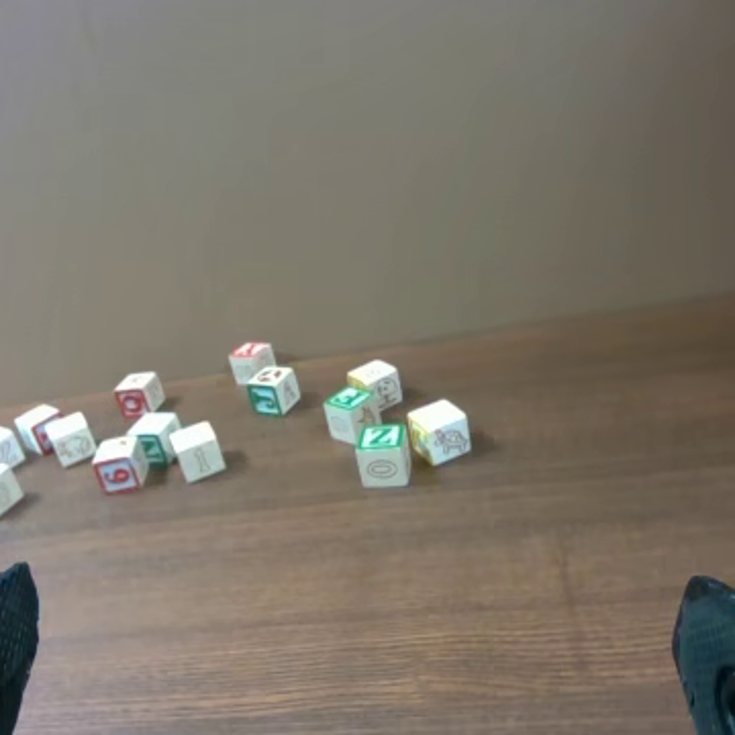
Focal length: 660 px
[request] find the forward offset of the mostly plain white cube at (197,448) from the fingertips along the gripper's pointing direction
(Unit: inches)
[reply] About 13.2 in, forward only.
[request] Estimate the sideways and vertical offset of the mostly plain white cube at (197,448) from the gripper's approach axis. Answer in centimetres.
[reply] Go 11.7 cm left and 18.1 cm down.
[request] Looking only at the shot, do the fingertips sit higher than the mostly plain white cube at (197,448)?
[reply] No.
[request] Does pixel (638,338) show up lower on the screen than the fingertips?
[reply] No.
